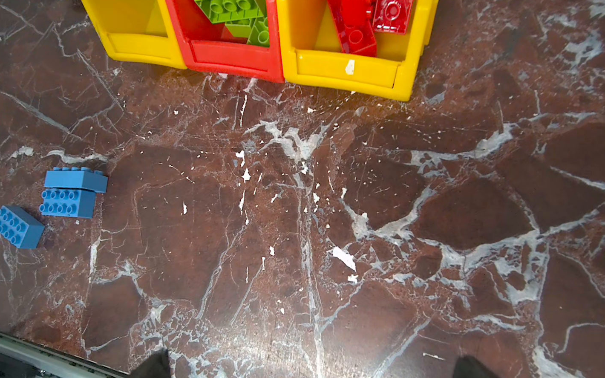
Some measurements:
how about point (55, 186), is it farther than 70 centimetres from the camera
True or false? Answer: False.
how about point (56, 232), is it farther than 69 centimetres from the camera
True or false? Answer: False.
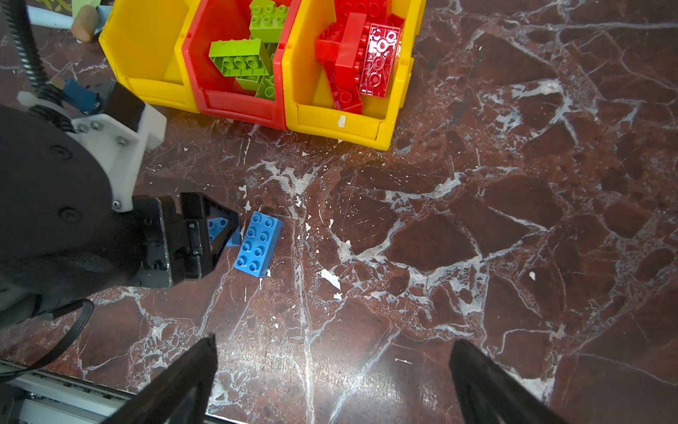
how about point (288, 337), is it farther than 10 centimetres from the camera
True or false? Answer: True.
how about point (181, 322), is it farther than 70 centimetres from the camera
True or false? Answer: False.
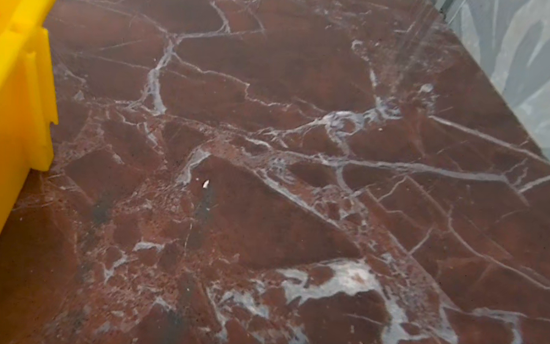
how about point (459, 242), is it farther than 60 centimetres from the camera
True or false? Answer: False.
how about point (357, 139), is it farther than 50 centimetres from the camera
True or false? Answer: False.
